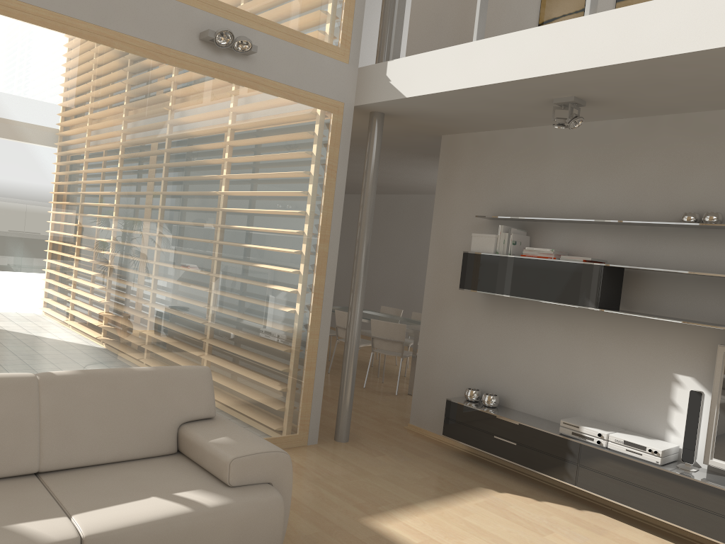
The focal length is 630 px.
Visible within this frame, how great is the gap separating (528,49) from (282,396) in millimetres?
2956

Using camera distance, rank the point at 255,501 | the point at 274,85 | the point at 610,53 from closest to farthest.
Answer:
the point at 255,501, the point at 610,53, the point at 274,85

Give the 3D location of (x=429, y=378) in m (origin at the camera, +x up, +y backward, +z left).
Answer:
(-0.96, -5.64, -0.60)

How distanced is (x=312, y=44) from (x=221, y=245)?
1642 mm

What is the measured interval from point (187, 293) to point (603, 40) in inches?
116

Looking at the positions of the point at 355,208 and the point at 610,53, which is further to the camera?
the point at 355,208

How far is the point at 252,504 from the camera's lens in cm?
280

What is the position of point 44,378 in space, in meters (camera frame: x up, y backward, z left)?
(-0.49, -2.89, 1.46)

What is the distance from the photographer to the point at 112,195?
3.79m

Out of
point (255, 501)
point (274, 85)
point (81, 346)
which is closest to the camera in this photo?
point (255, 501)

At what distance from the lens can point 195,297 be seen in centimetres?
421

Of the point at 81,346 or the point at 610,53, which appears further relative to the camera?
the point at 81,346

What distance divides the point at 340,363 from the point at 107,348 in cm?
512

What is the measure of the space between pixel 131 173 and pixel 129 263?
1.82 feet

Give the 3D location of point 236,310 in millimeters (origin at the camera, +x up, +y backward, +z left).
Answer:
(-272, -4426, 891)

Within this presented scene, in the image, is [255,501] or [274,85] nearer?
[255,501]

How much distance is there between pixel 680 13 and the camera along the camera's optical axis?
3.10 meters

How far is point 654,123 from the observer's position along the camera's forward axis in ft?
14.0

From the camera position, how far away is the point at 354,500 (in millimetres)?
3965

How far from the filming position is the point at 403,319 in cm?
820

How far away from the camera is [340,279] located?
12.6 metres

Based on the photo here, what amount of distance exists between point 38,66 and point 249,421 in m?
2.67

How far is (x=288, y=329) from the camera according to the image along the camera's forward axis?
4736mm
